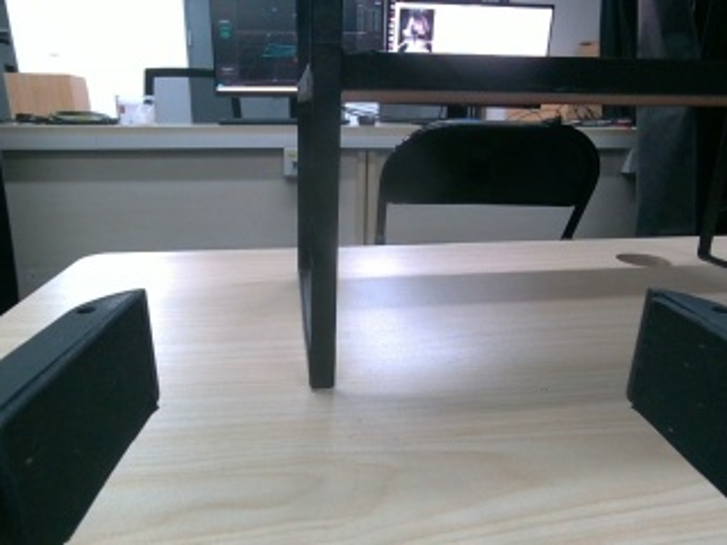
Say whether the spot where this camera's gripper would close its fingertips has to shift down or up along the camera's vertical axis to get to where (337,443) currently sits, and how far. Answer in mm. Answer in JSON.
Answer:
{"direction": "down", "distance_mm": 75}

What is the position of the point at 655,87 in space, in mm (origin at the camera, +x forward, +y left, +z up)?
(266, -154, 98)

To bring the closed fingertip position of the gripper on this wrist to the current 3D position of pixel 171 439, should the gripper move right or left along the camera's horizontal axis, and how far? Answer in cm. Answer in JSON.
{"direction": "left", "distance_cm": 9.9}

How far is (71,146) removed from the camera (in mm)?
1332

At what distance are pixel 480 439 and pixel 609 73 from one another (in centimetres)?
19.9

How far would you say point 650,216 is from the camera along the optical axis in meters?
1.431

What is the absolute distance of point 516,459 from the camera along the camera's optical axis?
22.7 centimetres

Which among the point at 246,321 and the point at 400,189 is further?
the point at 400,189

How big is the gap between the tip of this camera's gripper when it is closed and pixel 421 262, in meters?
0.429

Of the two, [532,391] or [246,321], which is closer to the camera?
[532,391]

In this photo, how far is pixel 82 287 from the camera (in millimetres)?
468

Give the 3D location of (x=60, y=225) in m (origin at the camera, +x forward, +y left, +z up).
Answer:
(1.391, 0.882, 0.135)

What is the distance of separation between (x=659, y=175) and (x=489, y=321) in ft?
4.233

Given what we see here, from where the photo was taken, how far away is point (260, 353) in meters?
0.334

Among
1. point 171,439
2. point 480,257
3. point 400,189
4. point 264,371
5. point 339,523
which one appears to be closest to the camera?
point 339,523

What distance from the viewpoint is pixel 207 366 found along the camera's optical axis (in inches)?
12.38

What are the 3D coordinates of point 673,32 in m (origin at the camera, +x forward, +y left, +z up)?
(1.332, -0.817, 0.633)

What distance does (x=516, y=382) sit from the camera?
0.294 m

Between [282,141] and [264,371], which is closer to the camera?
[264,371]

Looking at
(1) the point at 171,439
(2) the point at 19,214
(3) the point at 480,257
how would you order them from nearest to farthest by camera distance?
(1) the point at 171,439, (3) the point at 480,257, (2) the point at 19,214

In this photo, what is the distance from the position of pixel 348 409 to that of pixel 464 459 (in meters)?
0.068

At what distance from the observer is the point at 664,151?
139.1 centimetres

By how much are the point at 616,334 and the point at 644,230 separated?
1.274 m

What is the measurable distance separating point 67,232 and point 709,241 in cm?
150.9

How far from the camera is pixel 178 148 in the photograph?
141.0 cm

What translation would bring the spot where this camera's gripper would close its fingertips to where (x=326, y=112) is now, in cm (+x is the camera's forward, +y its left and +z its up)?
(12.1, 2.3, 8.4)

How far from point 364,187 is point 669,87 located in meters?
1.307
